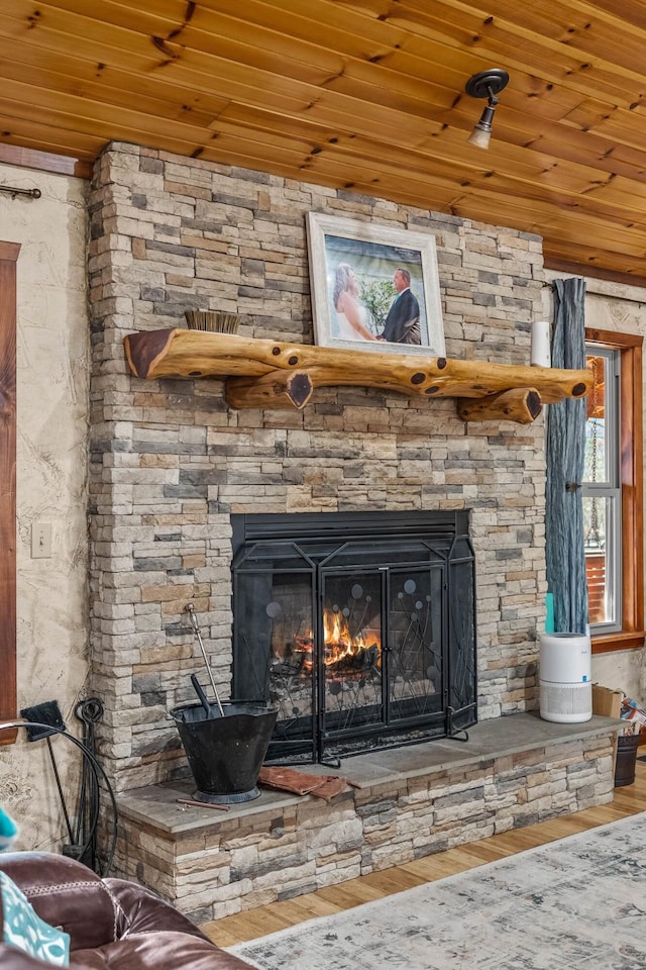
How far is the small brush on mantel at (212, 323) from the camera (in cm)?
340.4
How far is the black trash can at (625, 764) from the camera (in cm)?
464.8
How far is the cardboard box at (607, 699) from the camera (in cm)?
466.8
